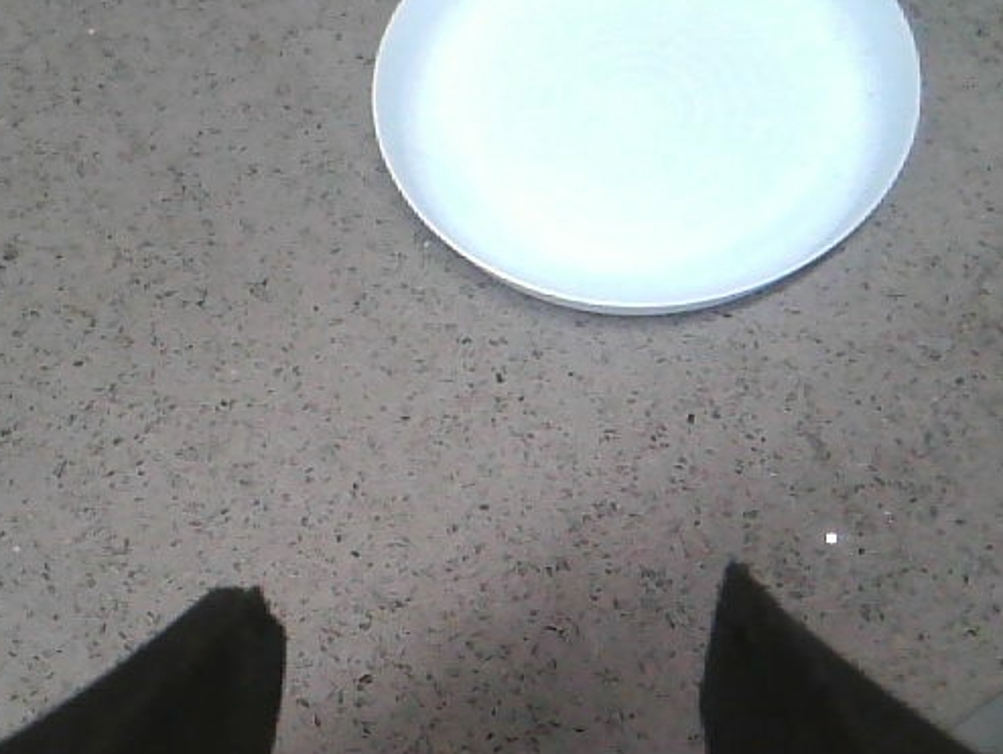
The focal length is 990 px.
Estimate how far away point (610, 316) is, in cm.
32.7
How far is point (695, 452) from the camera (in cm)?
30.6
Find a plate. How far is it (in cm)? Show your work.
Position in the image: (628, 153)
Edge pixels: (382, 152), (908, 152)
Size in pixels = 908 - 382 = 526 px
True size ≈ 17.3 cm
Distance = focal length · true size / size in pixels = 990 · 17.3 / 526 = 32.6 cm
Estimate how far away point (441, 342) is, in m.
0.329
